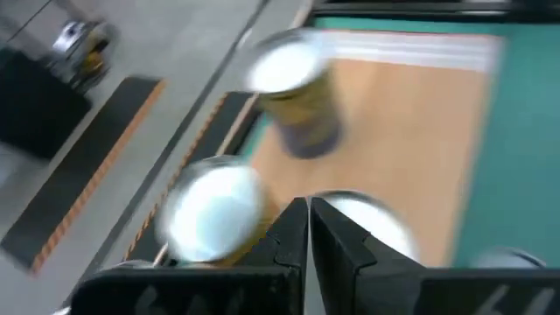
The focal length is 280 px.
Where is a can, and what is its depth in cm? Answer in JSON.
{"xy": [289, 73], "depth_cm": 20.8}
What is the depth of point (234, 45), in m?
2.07
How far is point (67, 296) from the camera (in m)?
1.49
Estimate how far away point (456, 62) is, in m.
0.28
